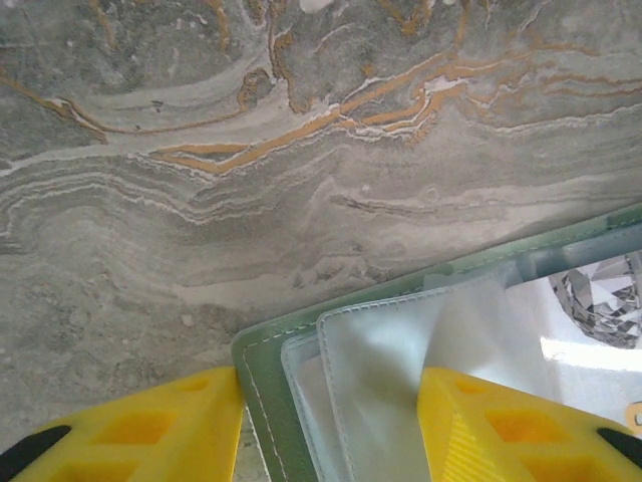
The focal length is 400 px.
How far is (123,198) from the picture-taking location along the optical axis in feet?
0.29

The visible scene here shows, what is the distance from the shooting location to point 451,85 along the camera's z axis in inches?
3.88

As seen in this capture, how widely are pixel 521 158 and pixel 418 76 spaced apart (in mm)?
34

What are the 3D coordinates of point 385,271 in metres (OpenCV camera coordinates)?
(0.015, 0.008, 0.099)

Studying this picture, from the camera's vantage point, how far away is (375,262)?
3.89 inches

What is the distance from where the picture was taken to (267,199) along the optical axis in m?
0.09

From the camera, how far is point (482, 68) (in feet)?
0.33

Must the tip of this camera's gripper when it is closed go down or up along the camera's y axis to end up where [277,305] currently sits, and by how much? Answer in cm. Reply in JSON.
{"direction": "up", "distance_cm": 1.9}

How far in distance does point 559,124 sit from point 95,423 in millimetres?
123

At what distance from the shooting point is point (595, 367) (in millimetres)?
105

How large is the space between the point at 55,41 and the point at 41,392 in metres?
0.08

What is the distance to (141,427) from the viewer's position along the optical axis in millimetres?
71

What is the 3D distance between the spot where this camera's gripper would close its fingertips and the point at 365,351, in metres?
0.01

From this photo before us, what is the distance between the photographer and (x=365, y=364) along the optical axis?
0.10 metres

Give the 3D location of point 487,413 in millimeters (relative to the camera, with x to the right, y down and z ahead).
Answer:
(28, 30, 68)

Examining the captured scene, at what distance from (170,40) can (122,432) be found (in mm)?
82

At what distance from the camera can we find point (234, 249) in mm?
94

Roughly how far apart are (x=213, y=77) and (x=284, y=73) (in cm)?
1.7

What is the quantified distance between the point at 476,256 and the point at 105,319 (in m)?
0.09

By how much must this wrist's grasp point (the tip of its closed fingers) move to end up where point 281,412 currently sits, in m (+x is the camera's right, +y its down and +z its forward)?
(-0.012, 0.007, 0.005)

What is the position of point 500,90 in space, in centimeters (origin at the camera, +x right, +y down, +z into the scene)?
(4.5, -3.9, 10.0)

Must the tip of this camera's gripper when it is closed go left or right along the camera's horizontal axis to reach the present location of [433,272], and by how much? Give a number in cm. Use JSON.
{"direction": "right", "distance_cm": 2.6}
